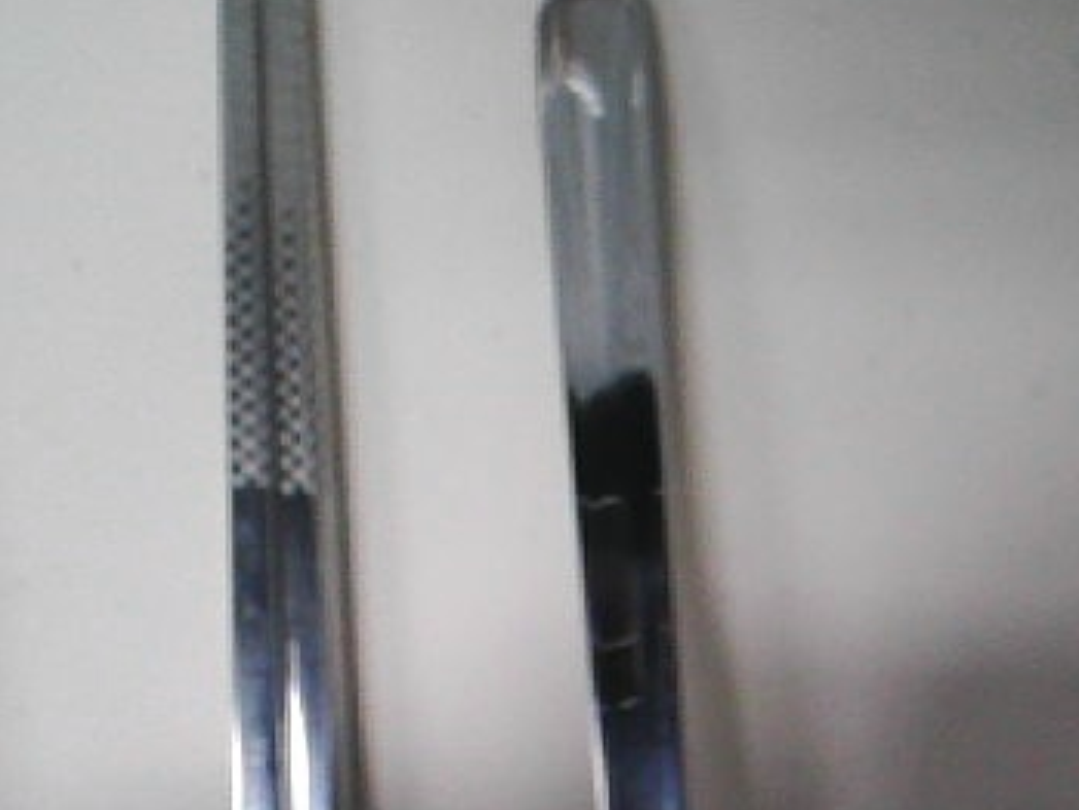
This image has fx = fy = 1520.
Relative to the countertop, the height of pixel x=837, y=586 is 0.0 cm.
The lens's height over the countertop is 12.7 cm.
